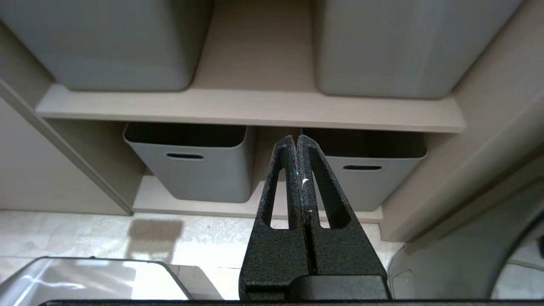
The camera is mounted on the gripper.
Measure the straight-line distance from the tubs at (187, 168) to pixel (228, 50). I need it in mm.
267 mm
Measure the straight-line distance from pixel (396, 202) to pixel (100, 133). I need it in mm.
708 mm
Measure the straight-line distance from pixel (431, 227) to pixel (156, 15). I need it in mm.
709 mm
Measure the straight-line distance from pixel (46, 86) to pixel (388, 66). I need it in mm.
556 mm
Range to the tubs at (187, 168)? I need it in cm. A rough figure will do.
61 cm
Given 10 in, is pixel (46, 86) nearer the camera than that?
No
